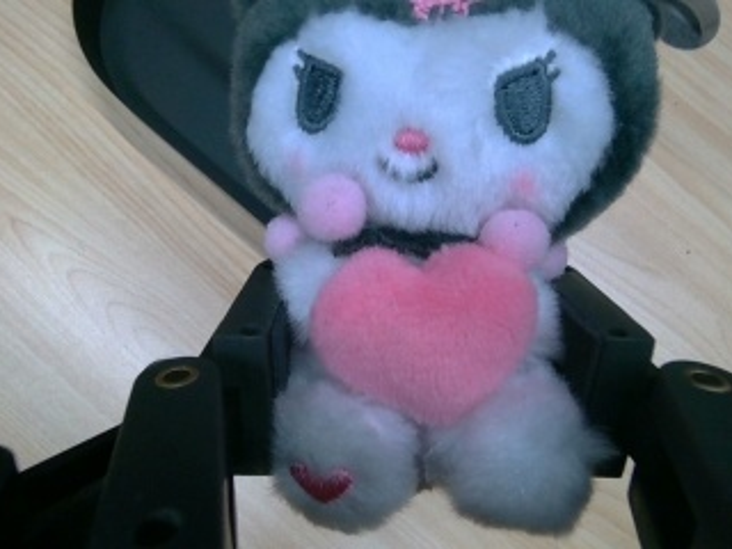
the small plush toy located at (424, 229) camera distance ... 0.08 m
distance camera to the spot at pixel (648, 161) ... 0.31 m
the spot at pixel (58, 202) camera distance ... 0.29 m
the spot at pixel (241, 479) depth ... 0.28 m
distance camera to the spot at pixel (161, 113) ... 0.30 m
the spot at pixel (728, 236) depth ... 0.31 m
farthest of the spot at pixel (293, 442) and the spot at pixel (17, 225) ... the spot at pixel (17, 225)
